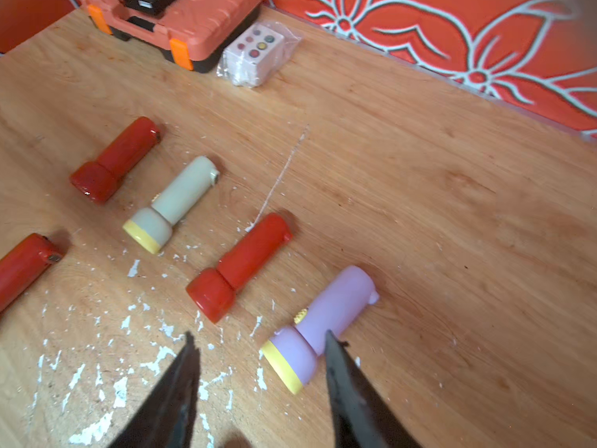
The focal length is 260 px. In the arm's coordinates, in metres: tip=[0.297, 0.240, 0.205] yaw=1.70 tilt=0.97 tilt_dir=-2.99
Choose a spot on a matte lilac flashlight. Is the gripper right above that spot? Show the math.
Matte lilac flashlight: pixel (293, 348)
Spot straight below the gripper: (267, 361)
Offset right in the image ≈ 0.023 m
Offset up in the image ≈ 0.010 m
Image right, in the arm's axes = (cos(yaw), sin(yaw)) = (cos(1.70), sin(1.70)) = (-0.129, 0.992)
Image up, in the arm's axes = (-sin(yaw), cos(yaw)) = (-0.992, -0.129)
Move = offset right × image right + offset up × image up = 0.023 × (-0.129, 0.992) + 0.010 × (-0.992, -0.129) = (-0.013, 0.022) m
Target = tip + move = (0.297, 0.240) + (-0.013, 0.022) = (0.284, 0.262) m
Distance to move = √((-0.013)² + 0.022²) = 0.026 m
Lined up (within 0.02 m)? 0.026 ≥ 0.02, so no
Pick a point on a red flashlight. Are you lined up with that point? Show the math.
Red flashlight: pixel (217, 284)
Spot straight below the gripper: (267, 361)
Offset right in the image ≈ -0.048 m
Offset up in the image ≈ 0.061 m
Image right, in the arm's axes = (cos(yaw), sin(yaw)) = (cos(1.70), sin(1.70)) = (-0.129, 0.992)
Image up, in the arm's axes = (-sin(yaw), cos(yaw)) = (-0.992, -0.129)
Move = offset right × image right + offset up × image up = -0.048 × (-0.129, 0.992) + 0.061 × (-0.992, -0.129) = (-0.054, -0.055) m
Target = tip + move = (0.297, 0.240) + (-0.054, -0.055) = (0.243, 0.185) m
Distance to move = √((-0.054)² + (-0.055)²) = 0.077 m
Lined up (within 0.02 m)? 0.077 ≥ 0.02, so no
